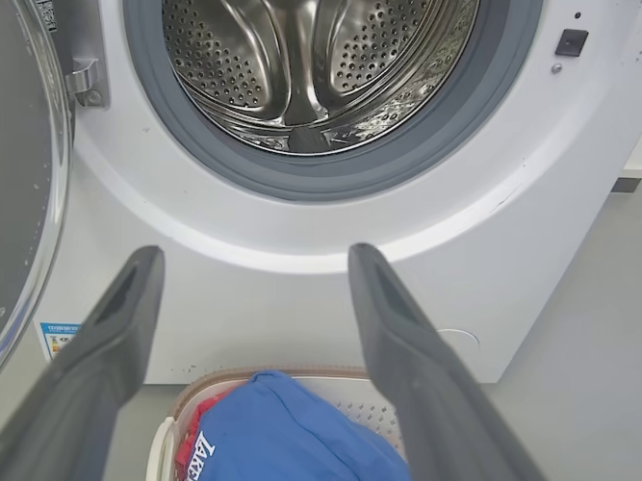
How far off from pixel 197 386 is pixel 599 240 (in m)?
0.97

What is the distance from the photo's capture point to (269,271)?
0.51 m

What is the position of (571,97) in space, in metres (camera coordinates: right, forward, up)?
(0.226, 0.454, 0.131)

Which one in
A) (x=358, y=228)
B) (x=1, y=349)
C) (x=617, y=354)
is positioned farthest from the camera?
(x=617, y=354)

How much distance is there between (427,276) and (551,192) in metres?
0.15

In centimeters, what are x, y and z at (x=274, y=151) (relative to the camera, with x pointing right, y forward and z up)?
(-5.0, 48.8, 9.3)

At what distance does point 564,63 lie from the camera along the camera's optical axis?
0.44 m

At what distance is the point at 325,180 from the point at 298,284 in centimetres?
12.3

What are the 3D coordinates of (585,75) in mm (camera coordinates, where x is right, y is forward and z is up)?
(234, 443, 147)

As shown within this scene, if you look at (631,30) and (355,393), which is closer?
(631,30)

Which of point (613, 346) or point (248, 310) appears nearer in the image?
point (248, 310)

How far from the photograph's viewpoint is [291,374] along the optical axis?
1.679 ft

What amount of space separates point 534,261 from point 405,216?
0.16m

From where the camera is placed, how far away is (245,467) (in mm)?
438

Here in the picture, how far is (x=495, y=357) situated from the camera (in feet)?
2.16

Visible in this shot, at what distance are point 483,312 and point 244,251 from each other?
0.30 metres

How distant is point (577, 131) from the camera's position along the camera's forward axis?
458 millimetres

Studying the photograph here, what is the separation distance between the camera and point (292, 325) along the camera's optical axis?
0.56 m

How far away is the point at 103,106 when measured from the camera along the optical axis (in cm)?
39.1

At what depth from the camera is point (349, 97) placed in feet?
2.64

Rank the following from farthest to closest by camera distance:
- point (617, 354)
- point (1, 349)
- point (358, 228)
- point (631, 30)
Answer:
point (617, 354)
point (358, 228)
point (631, 30)
point (1, 349)

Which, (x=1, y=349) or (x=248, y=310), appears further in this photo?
(x=248, y=310)

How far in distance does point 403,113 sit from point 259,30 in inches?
13.84
